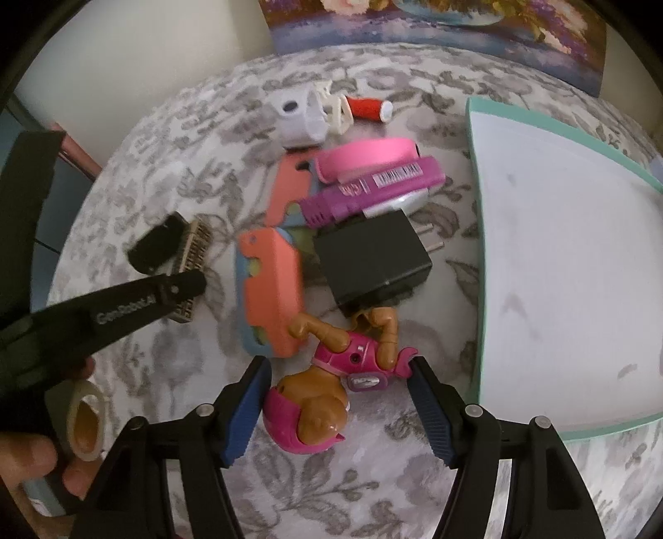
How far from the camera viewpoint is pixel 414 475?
109 mm

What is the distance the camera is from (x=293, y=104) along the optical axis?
12.9 centimetres

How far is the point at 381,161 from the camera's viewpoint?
0.128 m

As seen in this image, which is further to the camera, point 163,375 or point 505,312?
point 163,375

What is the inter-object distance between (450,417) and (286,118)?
0.581ft

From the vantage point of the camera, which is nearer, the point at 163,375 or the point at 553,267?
the point at 553,267

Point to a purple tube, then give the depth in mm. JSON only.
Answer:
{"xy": [373, 186], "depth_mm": 125}

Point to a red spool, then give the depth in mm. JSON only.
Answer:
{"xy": [368, 109], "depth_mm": 176}

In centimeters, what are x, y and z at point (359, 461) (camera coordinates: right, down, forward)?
(1.3, 9.4, 11.9)

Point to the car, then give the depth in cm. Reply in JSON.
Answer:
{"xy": [156, 249], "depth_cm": 18.4}

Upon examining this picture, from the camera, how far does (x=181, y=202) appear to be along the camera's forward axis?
221mm

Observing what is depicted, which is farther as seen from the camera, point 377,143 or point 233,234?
point 233,234

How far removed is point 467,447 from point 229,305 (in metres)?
0.161

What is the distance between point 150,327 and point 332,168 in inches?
7.83

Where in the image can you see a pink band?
(364, 159)

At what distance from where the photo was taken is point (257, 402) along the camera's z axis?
9.6 cm

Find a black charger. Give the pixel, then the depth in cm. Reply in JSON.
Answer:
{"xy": [373, 261], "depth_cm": 12.1}

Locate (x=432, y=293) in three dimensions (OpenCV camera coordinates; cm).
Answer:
(5.5, 0.1, 13.8)

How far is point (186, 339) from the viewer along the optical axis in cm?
16.8

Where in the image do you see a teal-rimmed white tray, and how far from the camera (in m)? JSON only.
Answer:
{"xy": [552, 276], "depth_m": 0.117}

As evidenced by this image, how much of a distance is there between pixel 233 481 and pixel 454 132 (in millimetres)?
316

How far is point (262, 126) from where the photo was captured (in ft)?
0.748

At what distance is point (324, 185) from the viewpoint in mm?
156
